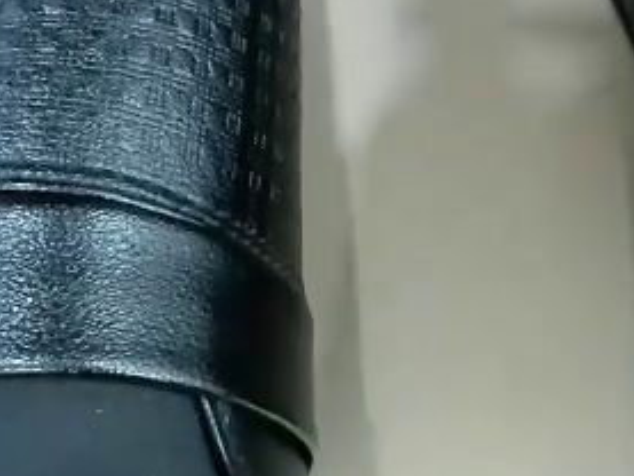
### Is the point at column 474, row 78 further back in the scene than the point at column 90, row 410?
yes

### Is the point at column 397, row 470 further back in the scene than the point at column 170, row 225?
yes

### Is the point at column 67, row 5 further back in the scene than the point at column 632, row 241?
no

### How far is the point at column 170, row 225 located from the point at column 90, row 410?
2.6 centimeters

